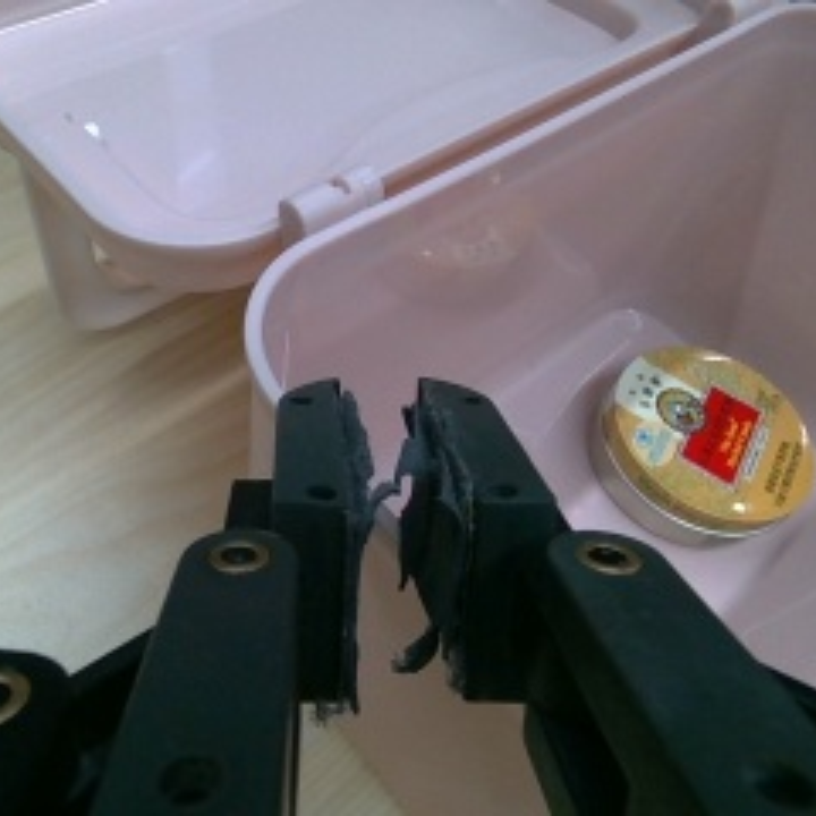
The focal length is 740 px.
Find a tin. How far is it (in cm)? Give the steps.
Position in the image: (705, 443)
Edge pixels: (607, 402), (804, 501)
Apparent size = sqrt((804 - 607)^2 + (501 - 402)^2) = 220 px
Physical size: about 6.9 cm
Distance from the camera = focal length * physical size / apparent size = 740 * 6.9 / 220 = 23.2 cm
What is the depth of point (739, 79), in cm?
21.0
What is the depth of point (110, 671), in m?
0.067
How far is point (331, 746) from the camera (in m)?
0.207
